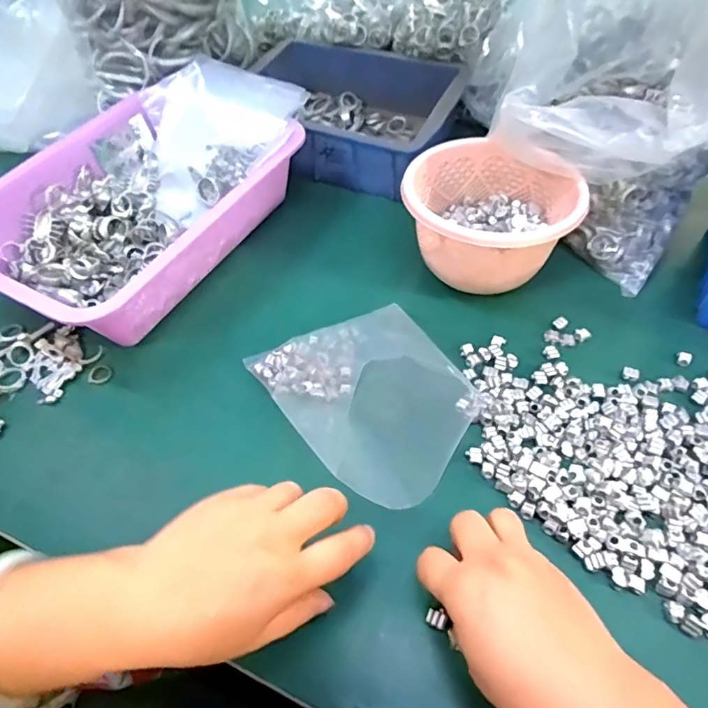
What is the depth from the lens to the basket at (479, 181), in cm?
46.2
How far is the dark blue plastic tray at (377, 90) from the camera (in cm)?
60.0
